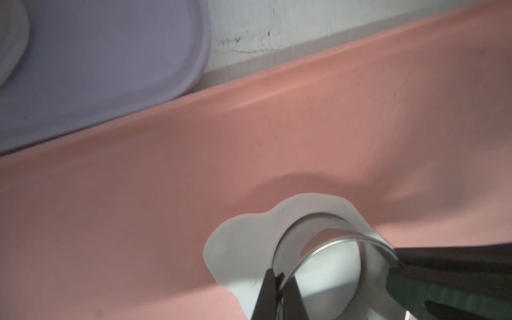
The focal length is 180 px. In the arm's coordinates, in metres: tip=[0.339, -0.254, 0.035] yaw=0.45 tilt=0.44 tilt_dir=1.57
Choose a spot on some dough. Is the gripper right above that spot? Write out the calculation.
Dough: pixel (236, 241)
Where the gripper would land: (261, 252)
Gap right in the picture ≈ -0.016 m
Gap up in the picture ≈ 0.004 m
Picture right, in the arm's axes = (cos(yaw), sin(yaw)) = (cos(0.45), sin(0.45)) = (0.900, 0.435)
Picture up, in the arm's axes = (-sin(yaw), cos(yaw)) = (-0.435, 0.900)
Move = gap right * picture right + gap up * picture up = -0.016 * (0.900, 0.435) + 0.004 * (-0.435, 0.900) = (-0.016, -0.003) m
Target = tip + move = (0.339, -0.254) + (-0.016, -0.003) = (0.323, -0.257) m
Length of the move = sqrt((-0.016)^2 + (-0.003)^2) = 0.016 m
Lined up (within 0.02 m)? 0.016 < 0.02, so yes
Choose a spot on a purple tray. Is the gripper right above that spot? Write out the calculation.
Purple tray: pixel (110, 55)
Where the gripper would land: (261, 252)
Gap right in the picture ≈ -0.078 m
Gap up in the picture ≈ 0.104 m
Picture right, in the arm's axes = (cos(yaw), sin(yaw)) = (cos(0.45), sin(0.45)) = (0.900, 0.435)
Picture up, in the arm's axes = (-sin(yaw), cos(yaw)) = (-0.435, 0.900)
Move = gap right * picture right + gap up * picture up = -0.078 * (0.900, 0.435) + 0.104 * (-0.435, 0.900) = (-0.115, 0.060) m
Target = tip + move = (0.339, -0.254) + (-0.115, 0.060) = (0.224, -0.194) m
Length of the move = sqrt((-0.115)^2 + 0.060^2) = 0.130 m
Lined up (within 0.02 m)? 0.130 >= 0.02, so no
